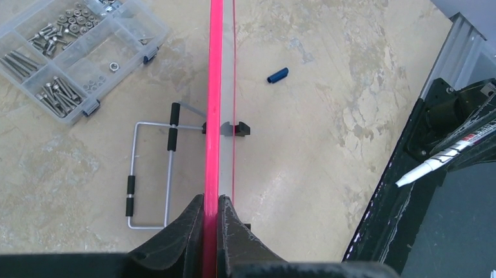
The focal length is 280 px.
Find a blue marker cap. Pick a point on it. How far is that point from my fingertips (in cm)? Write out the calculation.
Where the fingertips would meet: at (212, 202), depth ≈ 14.8 cm
Blue marker cap: at (278, 74), depth ≈ 47.8 cm
Forward = object depth - fingertip depth = 47.8 - 14.8 = 33.0 cm
Right of the fingertips ≈ 9.6 cm
Down from the fingertips ≈ -16.6 cm
Total distance = √(forward² + right² + down²) = √(33.0² + 9.6² + (-16.6)²) = 38.2 cm
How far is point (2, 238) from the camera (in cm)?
34.1
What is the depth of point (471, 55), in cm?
63.4
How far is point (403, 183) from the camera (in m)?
0.236
